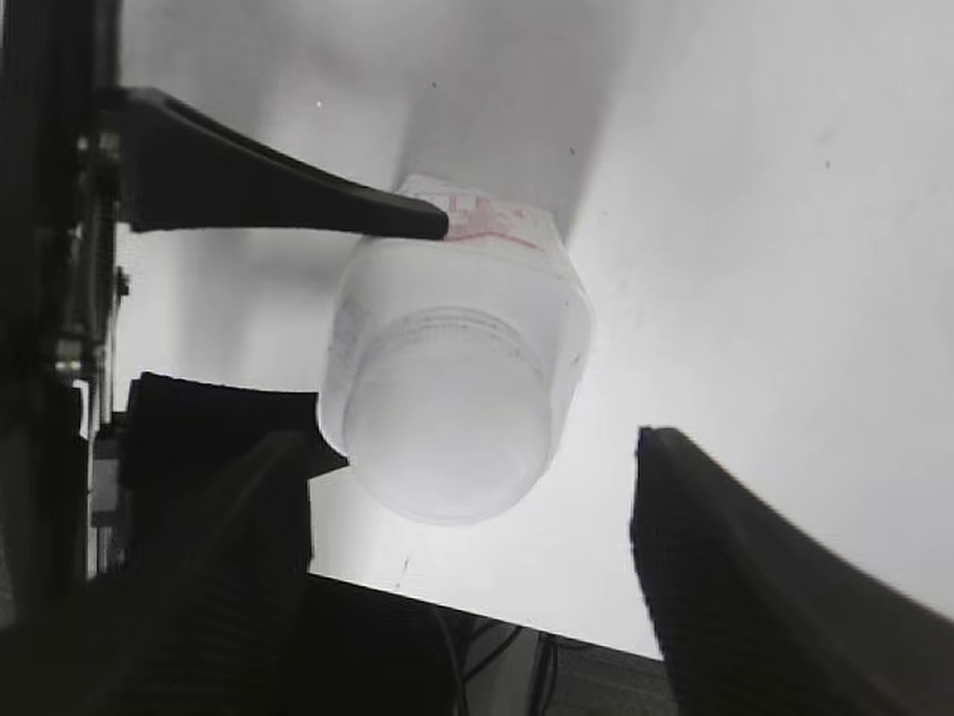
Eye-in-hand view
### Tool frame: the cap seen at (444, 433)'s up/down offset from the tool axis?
up by 2 mm

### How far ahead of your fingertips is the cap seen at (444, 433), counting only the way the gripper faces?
about 12 mm

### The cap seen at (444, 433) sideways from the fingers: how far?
left by 5 mm

